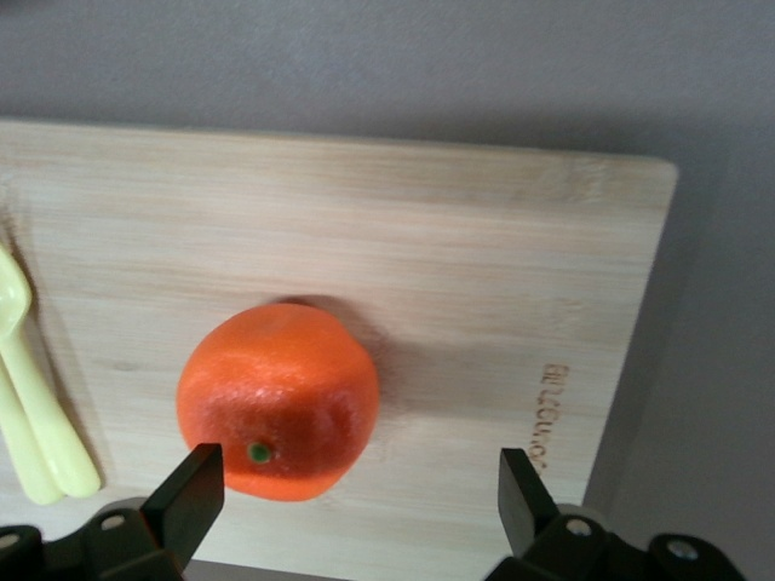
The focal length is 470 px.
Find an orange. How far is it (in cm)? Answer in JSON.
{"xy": [279, 386], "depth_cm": 15.3}
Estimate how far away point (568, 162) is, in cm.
16.6
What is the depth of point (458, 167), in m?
0.17
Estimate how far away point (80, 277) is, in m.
0.20
